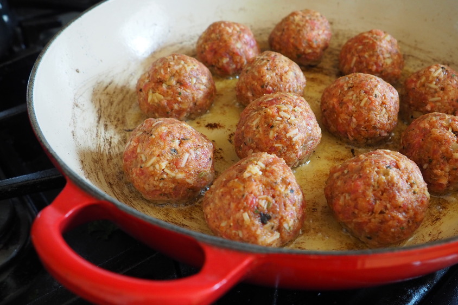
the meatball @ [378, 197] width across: 48mm
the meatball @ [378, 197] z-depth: 282mm
